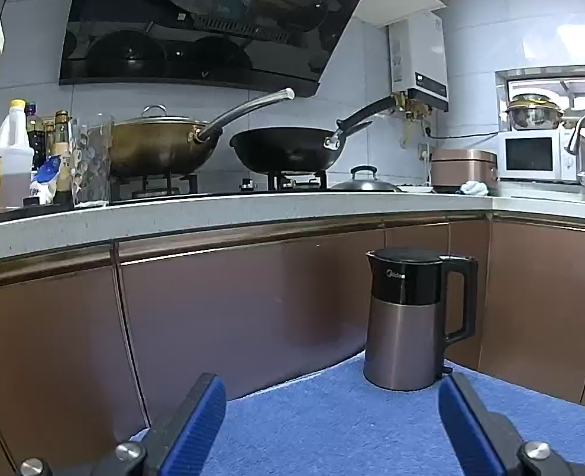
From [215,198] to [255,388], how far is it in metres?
0.336

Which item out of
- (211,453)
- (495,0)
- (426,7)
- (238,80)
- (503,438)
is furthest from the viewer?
(495,0)

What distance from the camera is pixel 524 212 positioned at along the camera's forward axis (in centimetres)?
103.0

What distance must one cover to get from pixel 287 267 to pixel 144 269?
0.827ft

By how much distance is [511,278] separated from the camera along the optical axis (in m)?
1.080

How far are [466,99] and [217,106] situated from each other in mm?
1310

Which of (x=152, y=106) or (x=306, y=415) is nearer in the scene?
(x=306, y=415)

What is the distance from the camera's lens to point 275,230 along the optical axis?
615mm

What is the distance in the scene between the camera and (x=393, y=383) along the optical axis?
0.584 meters

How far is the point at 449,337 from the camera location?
1.910 feet

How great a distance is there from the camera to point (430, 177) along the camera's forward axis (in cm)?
163.1

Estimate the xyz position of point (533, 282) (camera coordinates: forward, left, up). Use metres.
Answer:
(1.016, -0.802, -0.130)

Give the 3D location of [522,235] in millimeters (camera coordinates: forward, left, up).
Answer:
(1045, -764, 27)

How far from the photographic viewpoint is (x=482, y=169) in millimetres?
1419

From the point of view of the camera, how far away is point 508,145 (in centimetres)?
151.1

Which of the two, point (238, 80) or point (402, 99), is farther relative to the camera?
point (402, 99)

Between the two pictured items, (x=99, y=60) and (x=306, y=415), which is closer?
(x=306, y=415)

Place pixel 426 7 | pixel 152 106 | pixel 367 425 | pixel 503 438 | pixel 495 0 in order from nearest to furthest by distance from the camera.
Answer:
pixel 503 438
pixel 367 425
pixel 152 106
pixel 426 7
pixel 495 0

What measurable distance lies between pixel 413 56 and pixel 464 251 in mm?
1003

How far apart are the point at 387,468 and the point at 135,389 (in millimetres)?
376

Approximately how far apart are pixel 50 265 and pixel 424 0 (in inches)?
61.32

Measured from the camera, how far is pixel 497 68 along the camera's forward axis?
59.55 inches

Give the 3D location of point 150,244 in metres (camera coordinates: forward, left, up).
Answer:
(0.487, 0.201, -0.005)
